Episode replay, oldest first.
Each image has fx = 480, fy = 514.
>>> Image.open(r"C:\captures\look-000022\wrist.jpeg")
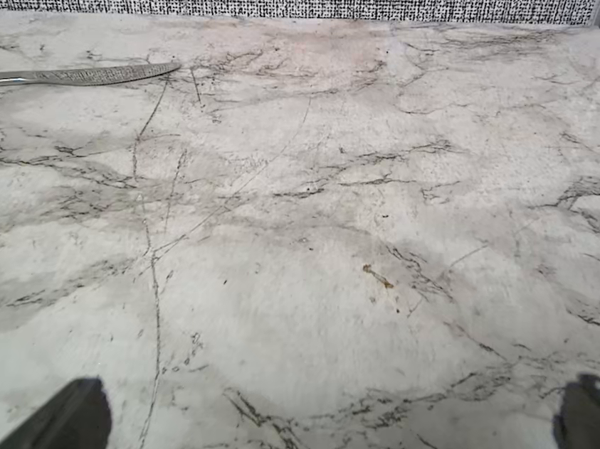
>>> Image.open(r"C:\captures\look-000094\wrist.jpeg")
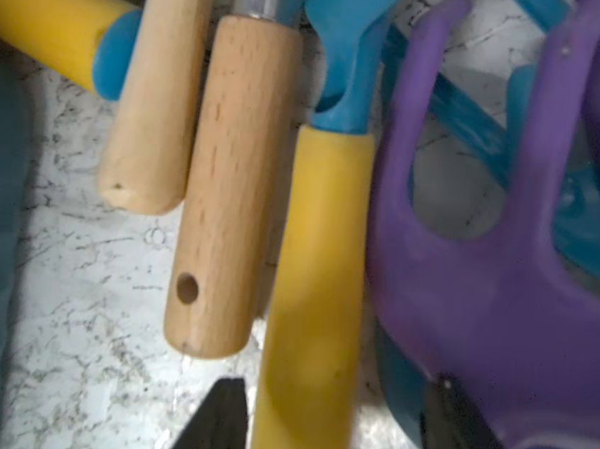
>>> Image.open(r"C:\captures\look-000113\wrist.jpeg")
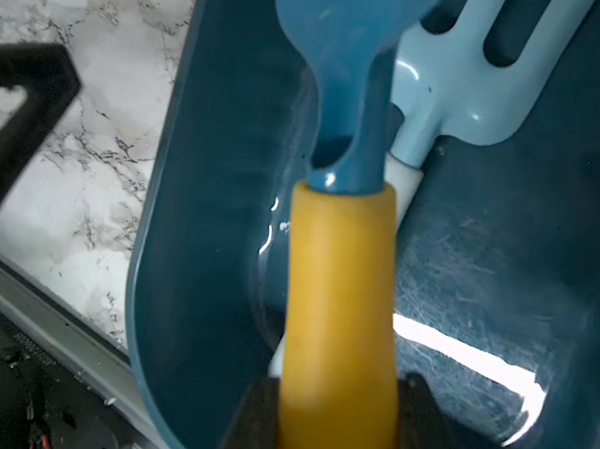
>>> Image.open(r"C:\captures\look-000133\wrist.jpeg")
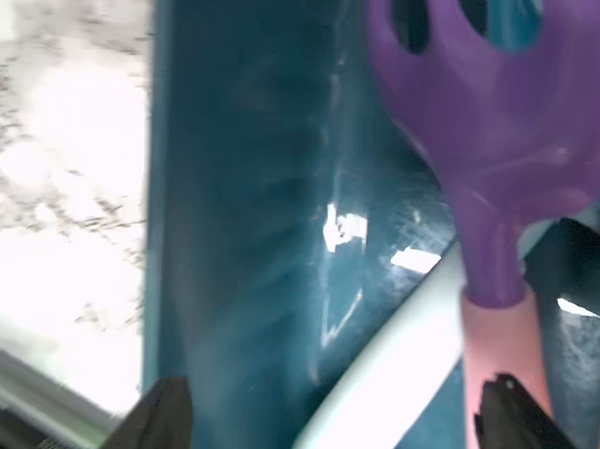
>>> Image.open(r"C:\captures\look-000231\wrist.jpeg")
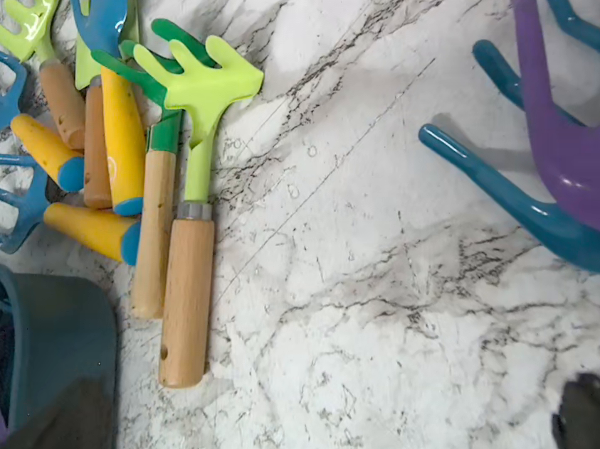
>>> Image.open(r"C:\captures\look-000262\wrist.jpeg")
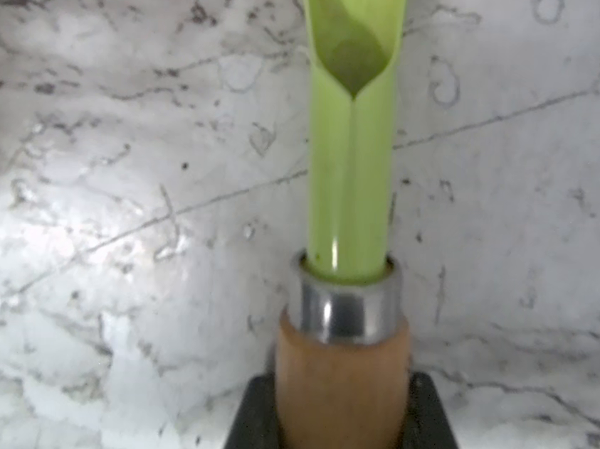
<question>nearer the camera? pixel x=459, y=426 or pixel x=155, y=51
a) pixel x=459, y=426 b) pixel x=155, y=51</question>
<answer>b) pixel x=155, y=51</answer>
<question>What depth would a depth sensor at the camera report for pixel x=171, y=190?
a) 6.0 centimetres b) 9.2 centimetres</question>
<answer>b) 9.2 centimetres</answer>
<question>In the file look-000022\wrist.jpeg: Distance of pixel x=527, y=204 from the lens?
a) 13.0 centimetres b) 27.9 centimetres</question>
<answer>b) 27.9 centimetres</answer>
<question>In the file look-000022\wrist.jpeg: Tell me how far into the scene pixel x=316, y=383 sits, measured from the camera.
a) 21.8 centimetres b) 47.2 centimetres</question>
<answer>a) 21.8 centimetres</answer>
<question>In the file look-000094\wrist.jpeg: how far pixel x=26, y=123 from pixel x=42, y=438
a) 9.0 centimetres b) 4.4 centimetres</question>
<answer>a) 9.0 centimetres</answer>
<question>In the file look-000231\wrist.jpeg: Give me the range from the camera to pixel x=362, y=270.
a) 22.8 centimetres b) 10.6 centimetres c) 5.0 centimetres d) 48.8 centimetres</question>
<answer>a) 22.8 centimetres</answer>
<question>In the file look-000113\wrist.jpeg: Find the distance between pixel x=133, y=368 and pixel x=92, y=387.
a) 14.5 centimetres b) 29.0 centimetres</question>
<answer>a) 14.5 centimetres</answer>
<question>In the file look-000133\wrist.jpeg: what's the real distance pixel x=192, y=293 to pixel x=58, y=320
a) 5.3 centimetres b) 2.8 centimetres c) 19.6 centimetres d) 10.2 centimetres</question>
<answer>c) 19.6 centimetres</answer>
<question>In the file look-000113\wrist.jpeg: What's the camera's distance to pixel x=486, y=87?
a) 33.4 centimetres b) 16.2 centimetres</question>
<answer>b) 16.2 centimetres</answer>
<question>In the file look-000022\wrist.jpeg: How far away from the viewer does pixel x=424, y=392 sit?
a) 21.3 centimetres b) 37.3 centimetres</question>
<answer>a) 21.3 centimetres</answer>
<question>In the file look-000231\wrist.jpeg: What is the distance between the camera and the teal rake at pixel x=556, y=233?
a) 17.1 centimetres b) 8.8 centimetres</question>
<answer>a) 17.1 centimetres</answer>
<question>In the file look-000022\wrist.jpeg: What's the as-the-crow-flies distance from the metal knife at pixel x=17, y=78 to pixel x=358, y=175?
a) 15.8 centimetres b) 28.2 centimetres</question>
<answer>b) 28.2 centimetres</answer>
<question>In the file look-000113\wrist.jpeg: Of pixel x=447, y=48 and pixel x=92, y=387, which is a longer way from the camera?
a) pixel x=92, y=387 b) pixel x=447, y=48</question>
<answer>a) pixel x=92, y=387</answer>
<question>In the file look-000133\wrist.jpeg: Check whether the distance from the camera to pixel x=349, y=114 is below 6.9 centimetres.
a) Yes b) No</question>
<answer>b) No</answer>
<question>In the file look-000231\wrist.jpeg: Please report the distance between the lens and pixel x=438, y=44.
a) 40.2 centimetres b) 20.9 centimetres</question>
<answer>b) 20.9 centimetres</answer>
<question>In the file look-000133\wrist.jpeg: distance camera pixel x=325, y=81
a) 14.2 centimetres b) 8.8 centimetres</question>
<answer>a) 14.2 centimetres</answer>
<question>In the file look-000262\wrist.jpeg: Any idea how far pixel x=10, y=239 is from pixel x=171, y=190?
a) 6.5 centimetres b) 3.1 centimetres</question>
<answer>b) 3.1 centimetres</answer>
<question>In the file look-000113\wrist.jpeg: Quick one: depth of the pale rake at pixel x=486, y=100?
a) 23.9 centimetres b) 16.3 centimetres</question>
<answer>b) 16.3 centimetres</answer>
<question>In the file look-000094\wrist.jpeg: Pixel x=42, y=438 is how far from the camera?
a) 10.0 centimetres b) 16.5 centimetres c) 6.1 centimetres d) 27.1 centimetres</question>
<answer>b) 16.5 centimetres</answer>
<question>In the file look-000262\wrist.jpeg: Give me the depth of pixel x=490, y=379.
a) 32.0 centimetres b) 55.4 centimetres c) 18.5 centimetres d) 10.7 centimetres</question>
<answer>d) 10.7 centimetres</answer>
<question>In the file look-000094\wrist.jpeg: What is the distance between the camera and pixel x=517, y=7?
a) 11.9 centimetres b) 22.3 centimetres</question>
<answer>a) 11.9 centimetres</answer>
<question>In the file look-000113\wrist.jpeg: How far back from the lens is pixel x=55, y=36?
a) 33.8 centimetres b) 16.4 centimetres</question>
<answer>a) 33.8 centimetres</answer>
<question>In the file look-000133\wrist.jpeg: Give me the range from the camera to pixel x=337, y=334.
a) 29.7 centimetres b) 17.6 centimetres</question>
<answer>b) 17.6 centimetres</answer>
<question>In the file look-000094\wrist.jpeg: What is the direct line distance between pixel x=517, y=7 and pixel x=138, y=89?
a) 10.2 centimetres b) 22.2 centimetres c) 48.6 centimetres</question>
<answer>a) 10.2 centimetres</answer>
